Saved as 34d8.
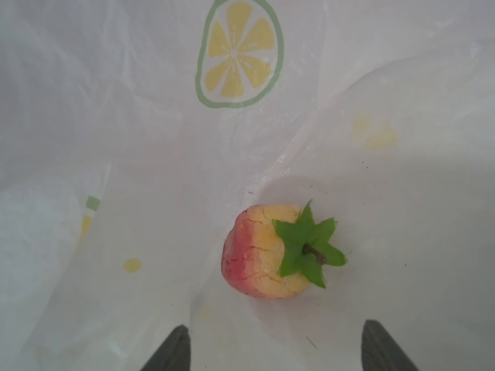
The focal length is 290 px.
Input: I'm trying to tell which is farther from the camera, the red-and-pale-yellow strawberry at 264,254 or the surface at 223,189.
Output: The surface at 223,189.
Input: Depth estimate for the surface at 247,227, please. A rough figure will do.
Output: 7 inches.
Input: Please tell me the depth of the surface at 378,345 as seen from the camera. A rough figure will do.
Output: 3 inches.
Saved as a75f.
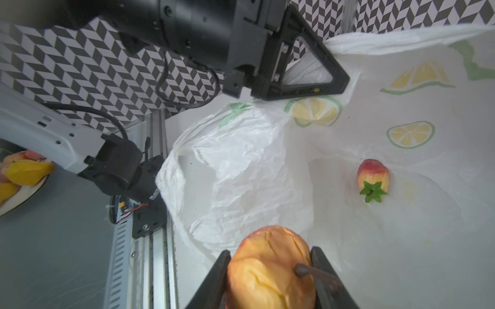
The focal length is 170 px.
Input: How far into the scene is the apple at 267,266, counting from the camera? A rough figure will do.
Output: 3 inches.
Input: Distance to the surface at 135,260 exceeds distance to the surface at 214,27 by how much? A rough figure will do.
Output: 8 inches.
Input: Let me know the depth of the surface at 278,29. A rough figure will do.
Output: 5 inches.
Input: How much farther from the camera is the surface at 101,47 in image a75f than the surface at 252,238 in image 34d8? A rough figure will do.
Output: 10 inches.
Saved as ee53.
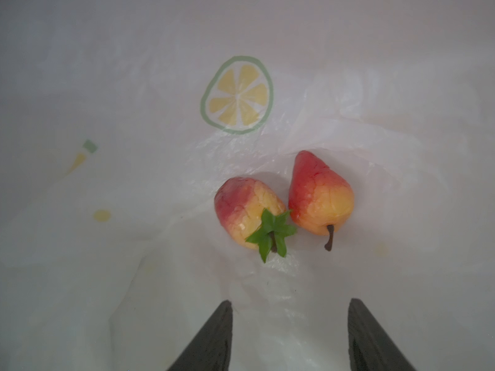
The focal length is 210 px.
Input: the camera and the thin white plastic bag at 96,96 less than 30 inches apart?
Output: Yes.
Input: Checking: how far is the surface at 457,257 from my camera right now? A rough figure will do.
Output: 6 inches.
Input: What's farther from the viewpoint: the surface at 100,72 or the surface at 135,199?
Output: The surface at 100,72.
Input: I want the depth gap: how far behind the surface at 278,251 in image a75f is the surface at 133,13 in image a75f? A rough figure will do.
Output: 2 inches.
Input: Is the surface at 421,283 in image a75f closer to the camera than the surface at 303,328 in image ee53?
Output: No.
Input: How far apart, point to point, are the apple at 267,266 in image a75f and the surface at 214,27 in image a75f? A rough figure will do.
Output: 6 inches.
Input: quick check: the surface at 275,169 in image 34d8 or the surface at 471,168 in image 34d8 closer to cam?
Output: The surface at 471,168 in image 34d8.
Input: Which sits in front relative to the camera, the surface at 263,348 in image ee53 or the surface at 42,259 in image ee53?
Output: The surface at 263,348 in image ee53.
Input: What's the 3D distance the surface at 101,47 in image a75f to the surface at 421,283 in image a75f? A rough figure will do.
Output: 30 inches.
